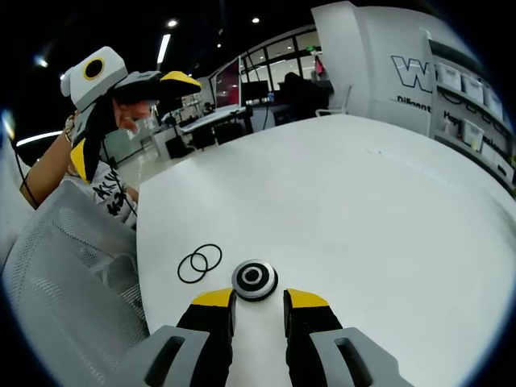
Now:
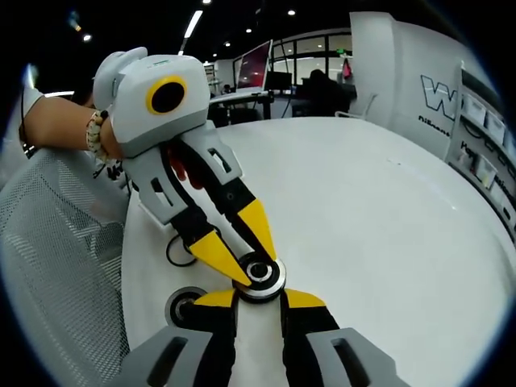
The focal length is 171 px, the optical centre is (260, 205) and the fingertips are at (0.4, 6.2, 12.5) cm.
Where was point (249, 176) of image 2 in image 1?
[239, 192]
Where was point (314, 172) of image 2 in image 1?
[297, 177]
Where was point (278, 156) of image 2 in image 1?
[263, 168]
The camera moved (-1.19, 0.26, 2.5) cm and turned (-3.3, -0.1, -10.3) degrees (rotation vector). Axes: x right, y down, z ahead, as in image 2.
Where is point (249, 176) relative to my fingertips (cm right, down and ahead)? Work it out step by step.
Match in image 1: (239, 192)
Lens distortion: small
With the camera's turn undone = (239, 192) rotated by (3.3, 0.1, 10.3) degrees = (243, 179)
Disparity in x = 243 - 249 = -6 px, too small to triangulate
Estimated depth ≈ 26.7 cm
Right of the camera = (x - centre x) * depth / focal length = (249 - 260) * 26.7 / 171 = -1.7 cm
Down from the camera = (y - centre y) * depth / focal length = (176 - 205) * 26.7 / 171 = -4.5 cm
From the fingertips = (right, down, depth) - fingertips = (-1.7, -4.5, 26.7) - (0.4, 6.2, 12.5) = (-2.1, -10.7, 14.2) cm
If I closed now, would that point be between the fingertips? no
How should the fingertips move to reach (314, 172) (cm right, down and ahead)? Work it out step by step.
Match in image 1: (297, 177)
Lens distortion: too large to triangulate
Estimated depth ≈ 27.7 cm
Right of the camera ≈ 9.2 cm
Down from the camera ≈ -5.7 cm
From the fingertips = (right, down, depth) - fingertips = (9.2, -5.7, 27.7) - (0.4, 6.2, 12.5) = (8.8, -11.9, 15.2) cm
If I closed now, would that point be between the fingertips? no
